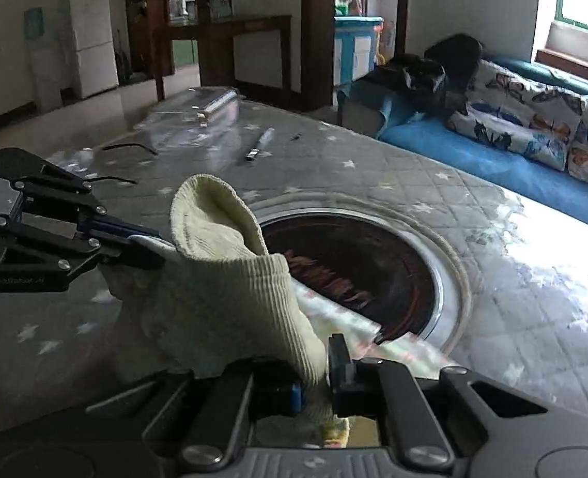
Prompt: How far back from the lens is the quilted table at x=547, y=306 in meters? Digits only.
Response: 0.336

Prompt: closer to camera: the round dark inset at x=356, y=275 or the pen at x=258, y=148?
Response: round dark inset

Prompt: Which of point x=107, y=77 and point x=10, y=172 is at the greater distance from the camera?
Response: point x=107, y=77

